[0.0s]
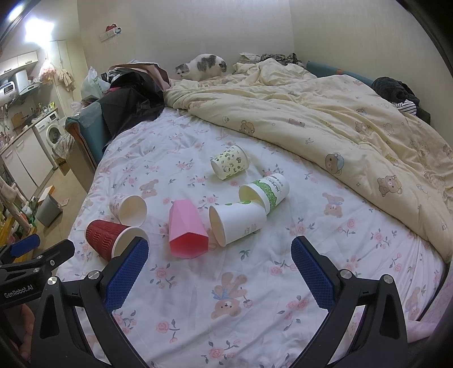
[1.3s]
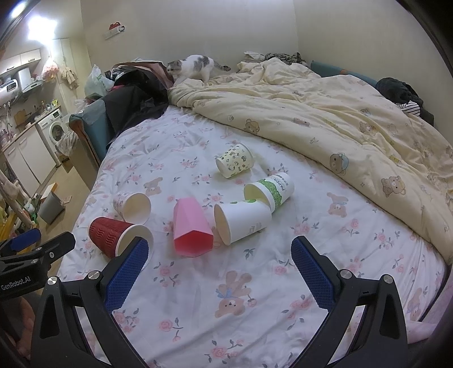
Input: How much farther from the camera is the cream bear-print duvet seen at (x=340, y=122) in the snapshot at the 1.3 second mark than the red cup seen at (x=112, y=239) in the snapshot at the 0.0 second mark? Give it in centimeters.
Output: 22.9 centimetres
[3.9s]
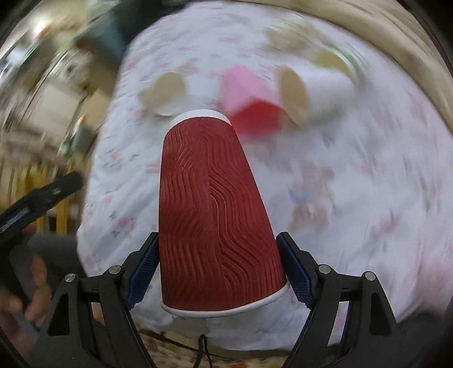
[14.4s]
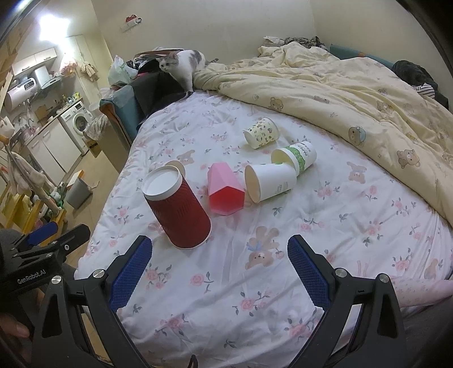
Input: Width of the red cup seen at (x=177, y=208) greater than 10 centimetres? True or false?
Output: false
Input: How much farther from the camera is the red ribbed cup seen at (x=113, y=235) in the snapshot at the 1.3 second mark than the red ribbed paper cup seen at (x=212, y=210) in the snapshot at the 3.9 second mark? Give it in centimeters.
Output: 14.8 centimetres
